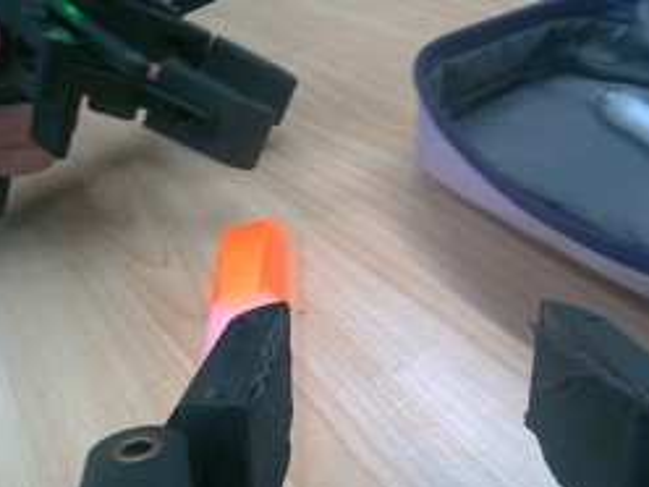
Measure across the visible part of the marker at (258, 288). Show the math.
Real span ≈ 2.6 cm
Endpoints: (212, 284), (290, 291)
Span in pixels = √((290 - 212)² + (291 - 284)²) = 78 px
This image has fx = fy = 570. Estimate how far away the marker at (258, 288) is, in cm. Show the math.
Distance from the camera = focal length · real span / span in pixels = 570 · 2.6 / 78 = 19.0 cm
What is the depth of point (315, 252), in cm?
21.3
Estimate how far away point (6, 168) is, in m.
0.230
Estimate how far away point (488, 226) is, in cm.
20.4
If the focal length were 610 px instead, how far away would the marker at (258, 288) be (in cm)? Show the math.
Distance from the camera = focal length · real span / span in pixels = 610 · 2.6 / 78 = 20.3 cm
